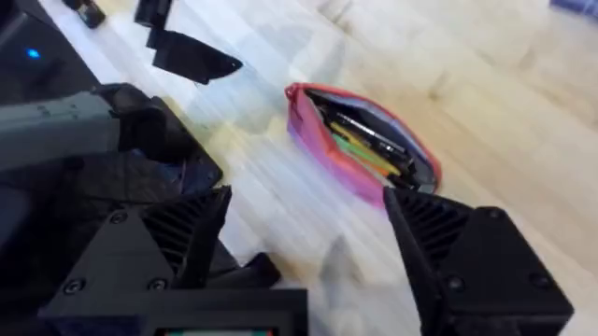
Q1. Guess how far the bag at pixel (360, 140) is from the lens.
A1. approx. 45 cm

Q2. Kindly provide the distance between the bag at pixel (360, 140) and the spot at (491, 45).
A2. approx. 22 cm

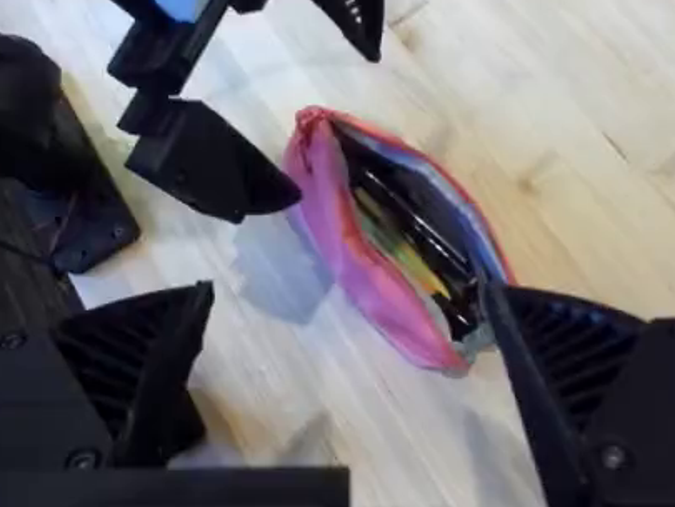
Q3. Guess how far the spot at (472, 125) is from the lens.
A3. approx. 53 cm

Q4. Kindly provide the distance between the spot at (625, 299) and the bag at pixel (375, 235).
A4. approx. 20 cm

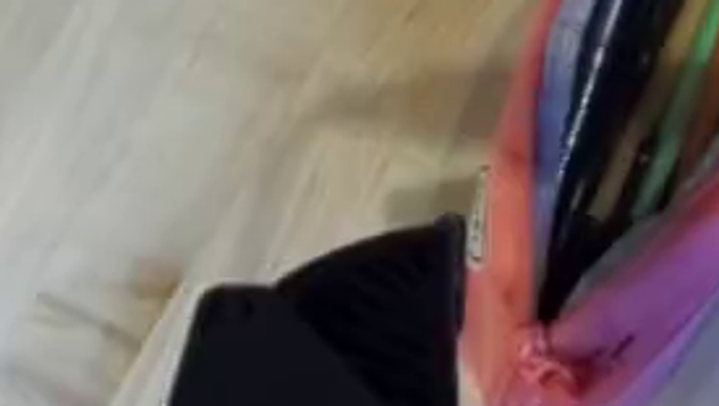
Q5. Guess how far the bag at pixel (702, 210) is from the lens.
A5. approx. 26 cm

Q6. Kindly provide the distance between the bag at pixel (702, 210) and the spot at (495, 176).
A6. approx. 6 cm

